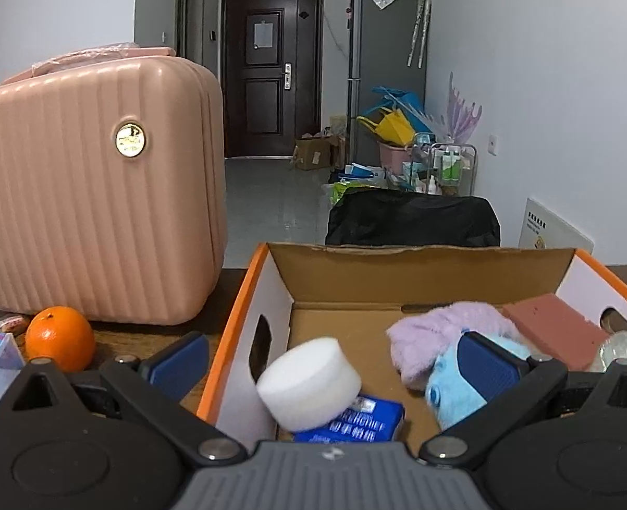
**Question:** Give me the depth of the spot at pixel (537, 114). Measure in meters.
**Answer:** About 1.196 meters.

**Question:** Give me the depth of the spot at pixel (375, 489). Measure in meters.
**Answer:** About 0.051 meters.

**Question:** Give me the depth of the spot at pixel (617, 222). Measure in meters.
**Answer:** About 0.814 meters.

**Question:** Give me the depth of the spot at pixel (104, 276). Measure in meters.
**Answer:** About 0.304 meters.

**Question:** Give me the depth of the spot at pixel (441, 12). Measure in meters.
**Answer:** About 2.090 meters.

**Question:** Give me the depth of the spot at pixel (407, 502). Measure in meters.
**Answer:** About 0.047 meters.

